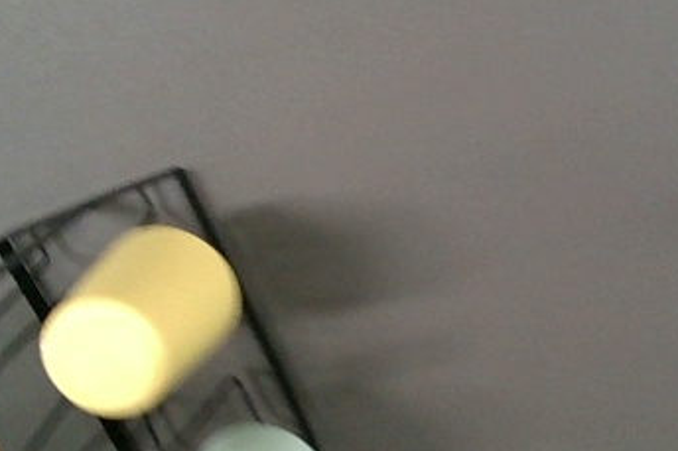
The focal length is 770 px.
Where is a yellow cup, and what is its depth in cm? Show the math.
Position in the image: (156, 302)
Endpoints: (65, 395), (212, 248)
Span in pixels = sqrt((212 - 65)^2 + (395 - 248)^2) = 208 px
Physical span ≈ 10.4 cm
Distance from the camera = focal length * physical span / span in pixels = 770 * 10.4 / 208 = 38.5 cm
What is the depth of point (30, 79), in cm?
45.2
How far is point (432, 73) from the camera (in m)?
0.446
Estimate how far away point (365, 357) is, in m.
0.513
